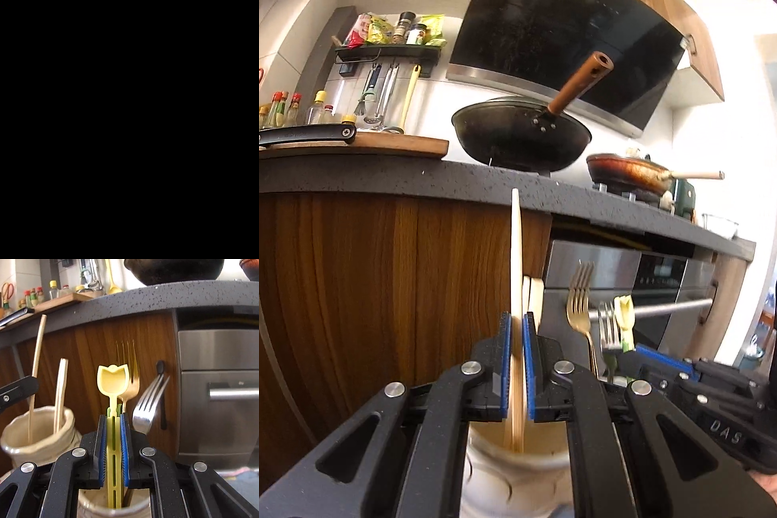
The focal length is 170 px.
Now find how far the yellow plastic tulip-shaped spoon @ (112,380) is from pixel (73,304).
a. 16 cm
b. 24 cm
b. 24 cm
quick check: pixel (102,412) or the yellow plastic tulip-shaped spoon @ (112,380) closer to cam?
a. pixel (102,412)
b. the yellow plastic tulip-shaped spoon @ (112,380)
b. the yellow plastic tulip-shaped spoon @ (112,380)
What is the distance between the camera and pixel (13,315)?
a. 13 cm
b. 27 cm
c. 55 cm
b. 27 cm
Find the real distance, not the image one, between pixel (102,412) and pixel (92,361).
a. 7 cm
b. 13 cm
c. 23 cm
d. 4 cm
b. 13 cm
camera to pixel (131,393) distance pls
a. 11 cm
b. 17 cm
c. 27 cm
b. 17 cm
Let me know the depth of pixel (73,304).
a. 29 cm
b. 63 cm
a. 29 cm
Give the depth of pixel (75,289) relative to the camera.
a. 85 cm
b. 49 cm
a. 85 cm
